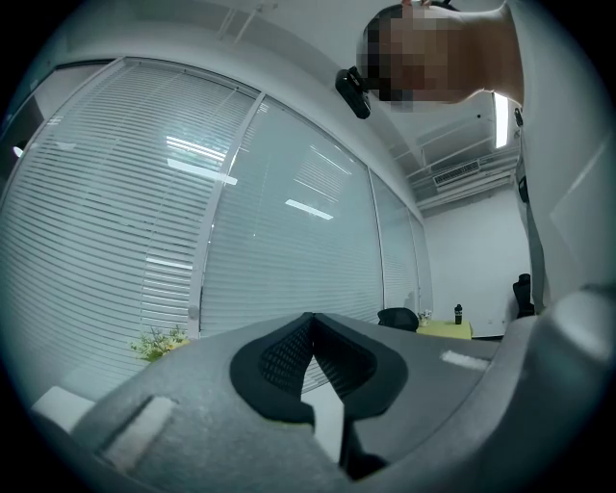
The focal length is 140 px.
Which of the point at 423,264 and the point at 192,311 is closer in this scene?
the point at 192,311

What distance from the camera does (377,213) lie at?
115.3 cm

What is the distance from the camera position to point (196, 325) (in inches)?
12.83

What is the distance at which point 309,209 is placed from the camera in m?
0.706

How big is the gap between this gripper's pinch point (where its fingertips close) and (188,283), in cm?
43.4

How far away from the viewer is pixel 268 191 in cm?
58.7

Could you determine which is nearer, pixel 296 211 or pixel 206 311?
pixel 206 311

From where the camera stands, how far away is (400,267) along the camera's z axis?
1256 mm

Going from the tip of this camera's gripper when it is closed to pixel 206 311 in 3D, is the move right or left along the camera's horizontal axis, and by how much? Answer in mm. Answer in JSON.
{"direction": "left", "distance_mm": 316}

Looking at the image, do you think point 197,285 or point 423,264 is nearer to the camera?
point 197,285

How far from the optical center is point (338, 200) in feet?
2.828

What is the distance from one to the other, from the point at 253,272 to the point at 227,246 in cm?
12.8

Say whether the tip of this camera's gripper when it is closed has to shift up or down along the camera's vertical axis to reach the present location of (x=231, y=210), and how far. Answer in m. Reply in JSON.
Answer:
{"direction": "up", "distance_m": 0.179}

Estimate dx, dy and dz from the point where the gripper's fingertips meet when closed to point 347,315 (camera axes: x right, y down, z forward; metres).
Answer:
(0.197, 0.313, 0.591)

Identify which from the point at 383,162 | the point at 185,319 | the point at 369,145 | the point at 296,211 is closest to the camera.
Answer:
the point at 185,319

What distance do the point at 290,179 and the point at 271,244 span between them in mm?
346

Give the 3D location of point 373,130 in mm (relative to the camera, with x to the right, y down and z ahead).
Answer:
(1051, -1857, 1864)

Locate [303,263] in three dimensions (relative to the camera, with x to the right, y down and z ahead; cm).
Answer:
(-2.2, 7.7, 61.6)

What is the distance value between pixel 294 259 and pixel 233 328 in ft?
1.113

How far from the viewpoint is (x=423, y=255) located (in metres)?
2.024

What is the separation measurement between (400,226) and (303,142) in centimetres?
135.5

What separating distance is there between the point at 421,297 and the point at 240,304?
6.856ft

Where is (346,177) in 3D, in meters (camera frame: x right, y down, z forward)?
(0.272, -0.496, 0.988)

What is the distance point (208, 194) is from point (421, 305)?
230.8cm

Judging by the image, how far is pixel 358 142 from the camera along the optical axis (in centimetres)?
132.1

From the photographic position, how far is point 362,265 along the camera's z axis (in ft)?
2.842

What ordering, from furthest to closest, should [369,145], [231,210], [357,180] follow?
[369,145] > [357,180] > [231,210]
